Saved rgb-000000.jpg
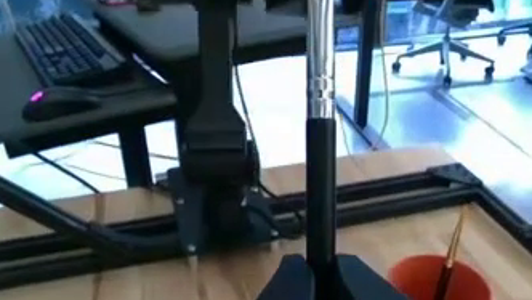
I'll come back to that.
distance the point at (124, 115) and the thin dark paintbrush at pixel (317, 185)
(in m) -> 0.86 m
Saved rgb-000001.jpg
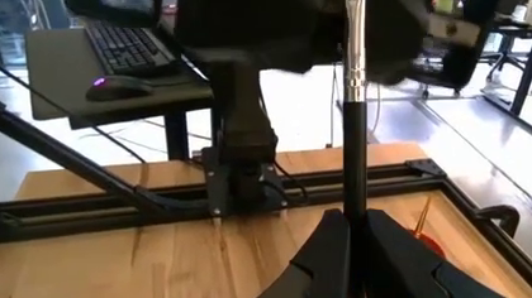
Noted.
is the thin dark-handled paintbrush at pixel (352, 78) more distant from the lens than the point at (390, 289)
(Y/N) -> Y
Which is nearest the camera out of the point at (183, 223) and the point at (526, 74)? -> The point at (183, 223)
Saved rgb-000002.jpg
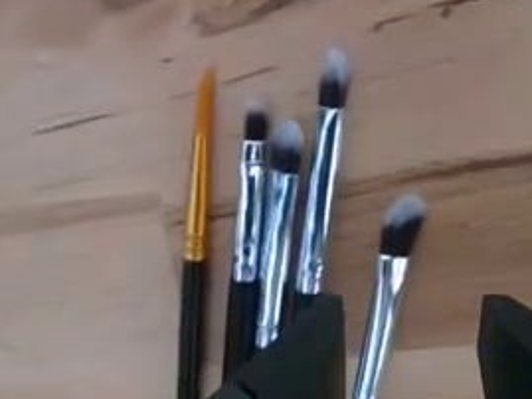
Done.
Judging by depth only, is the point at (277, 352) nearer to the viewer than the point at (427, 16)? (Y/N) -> Y
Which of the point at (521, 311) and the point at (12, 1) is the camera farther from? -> The point at (12, 1)
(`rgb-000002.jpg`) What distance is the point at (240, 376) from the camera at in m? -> 0.07 m
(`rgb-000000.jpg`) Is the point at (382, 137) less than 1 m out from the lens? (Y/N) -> N
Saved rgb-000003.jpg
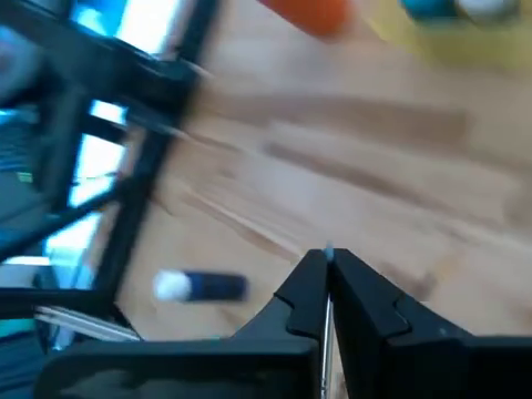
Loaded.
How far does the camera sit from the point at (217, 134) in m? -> 0.52 m
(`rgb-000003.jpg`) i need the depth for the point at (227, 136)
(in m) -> 0.50 m
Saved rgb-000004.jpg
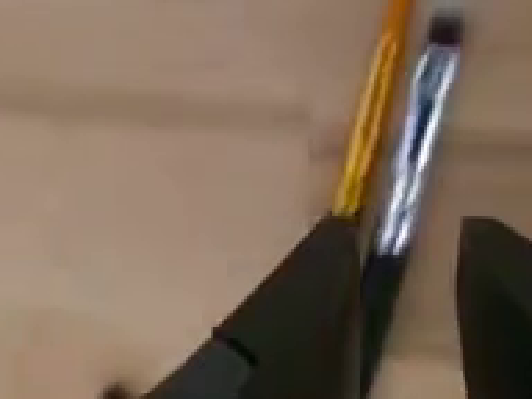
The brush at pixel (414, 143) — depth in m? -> 0.13 m
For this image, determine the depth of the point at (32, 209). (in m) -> 0.16 m
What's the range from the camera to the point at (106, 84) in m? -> 0.15 m
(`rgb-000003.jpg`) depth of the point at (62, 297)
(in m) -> 0.57 m
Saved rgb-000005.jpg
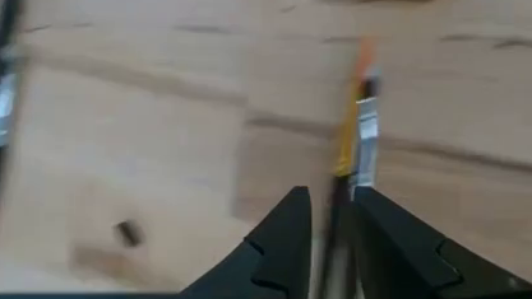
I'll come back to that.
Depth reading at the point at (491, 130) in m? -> 0.11 m
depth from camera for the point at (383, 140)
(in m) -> 0.12 m
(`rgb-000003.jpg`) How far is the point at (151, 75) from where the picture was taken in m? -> 0.57 m
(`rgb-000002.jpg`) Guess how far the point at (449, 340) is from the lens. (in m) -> 0.14 m
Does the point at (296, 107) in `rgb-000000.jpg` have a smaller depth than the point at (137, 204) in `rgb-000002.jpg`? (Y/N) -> N
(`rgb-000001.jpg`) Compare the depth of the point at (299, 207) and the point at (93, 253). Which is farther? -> The point at (299, 207)
